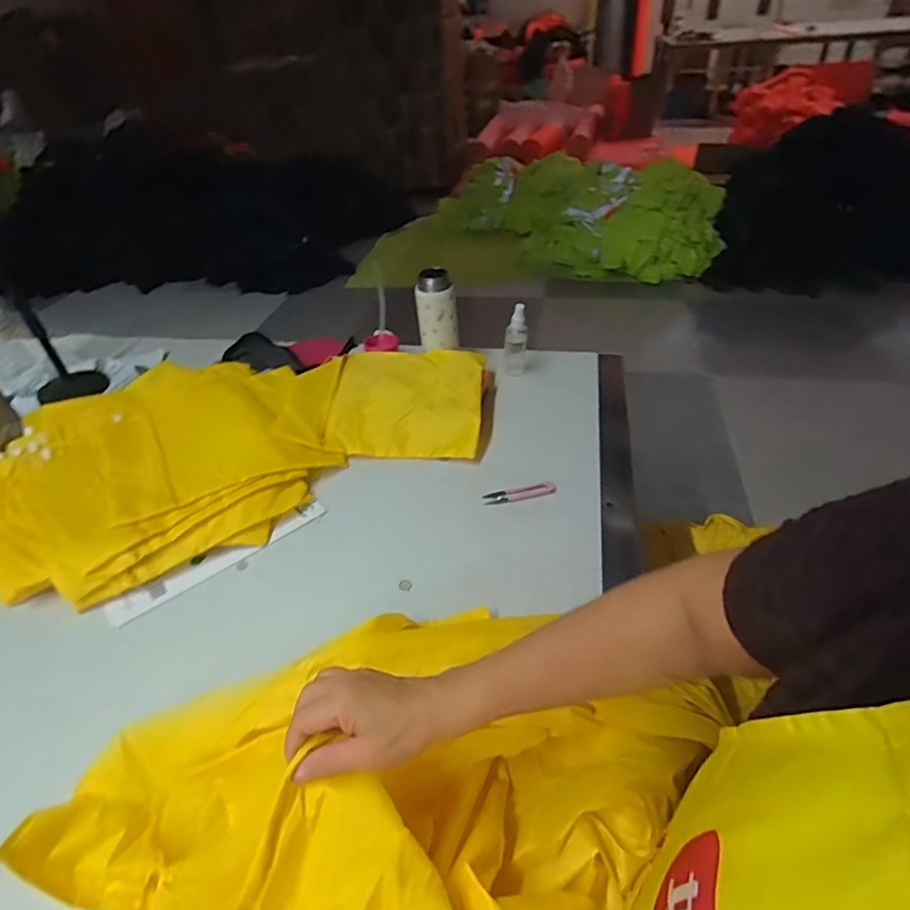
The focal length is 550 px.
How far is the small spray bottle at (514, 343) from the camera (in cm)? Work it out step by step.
Edge pixels: (518, 303), (513, 375)
True size ≈ 13.4 cm
Apparent size = √((518 − 513)² + (375 − 303)²) = 72 px
Distance = focal length × true size ÷ apparent size = 550 × 13.4 ÷ 72 = 102.4 cm
